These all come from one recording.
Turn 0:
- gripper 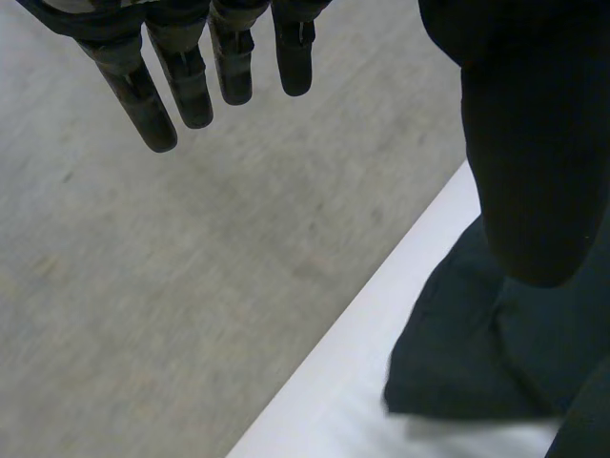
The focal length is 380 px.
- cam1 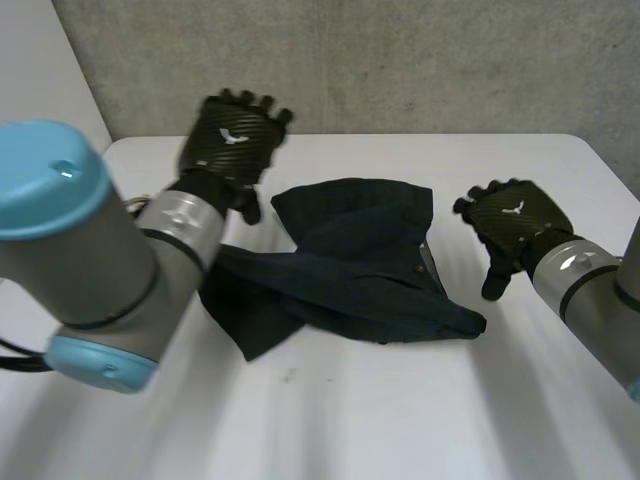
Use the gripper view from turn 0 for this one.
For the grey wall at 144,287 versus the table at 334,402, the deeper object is the grey wall.
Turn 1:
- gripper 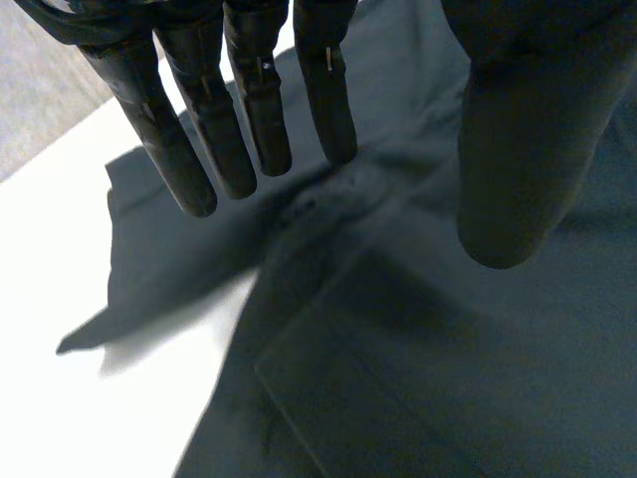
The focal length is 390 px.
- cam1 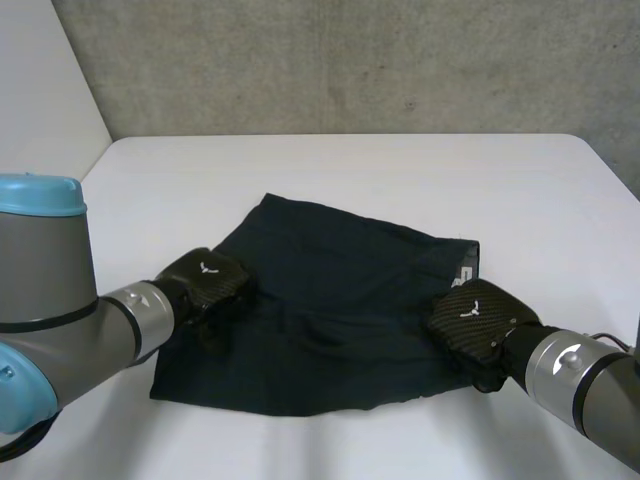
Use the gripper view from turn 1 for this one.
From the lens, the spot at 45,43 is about 55.5 centimeters away.
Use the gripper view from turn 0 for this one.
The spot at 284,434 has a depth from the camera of 52.6 centimeters.
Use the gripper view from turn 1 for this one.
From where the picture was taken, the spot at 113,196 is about 38.6 centimeters away.
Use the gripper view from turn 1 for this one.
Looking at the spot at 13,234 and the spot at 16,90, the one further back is the spot at 16,90.
